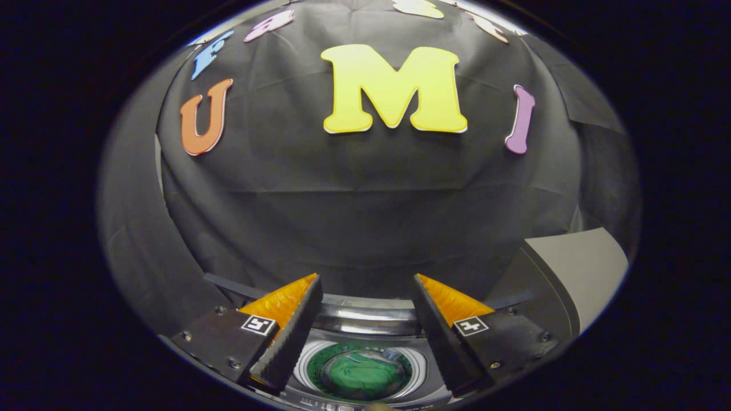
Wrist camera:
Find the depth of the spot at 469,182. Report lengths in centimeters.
46.5 cm
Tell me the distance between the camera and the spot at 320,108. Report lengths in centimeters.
36.6 cm
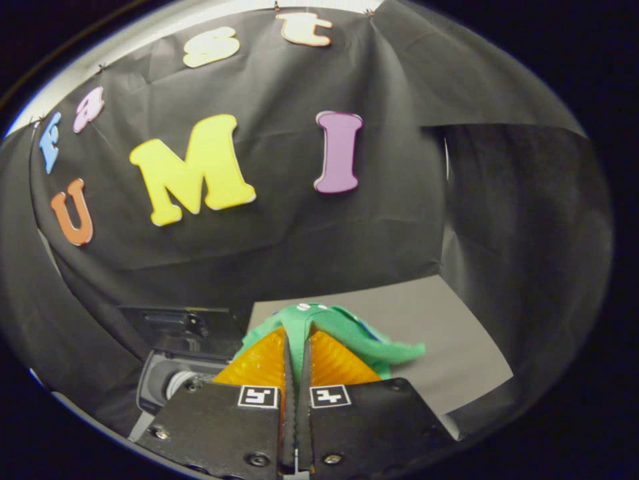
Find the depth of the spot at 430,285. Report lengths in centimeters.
35.1 cm
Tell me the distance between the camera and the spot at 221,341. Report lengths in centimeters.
38.5 cm
